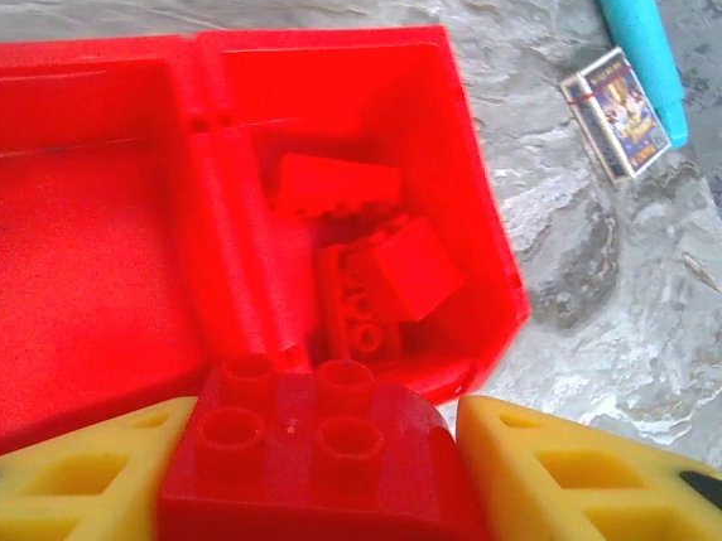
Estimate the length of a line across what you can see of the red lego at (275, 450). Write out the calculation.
True size ≈ 4.5 cm
Edges: (174, 450), (456, 450)
Size in the image = 456 − 174 = 282 px
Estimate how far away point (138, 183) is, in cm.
23.6
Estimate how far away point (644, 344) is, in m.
0.365
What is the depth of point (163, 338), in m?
0.231
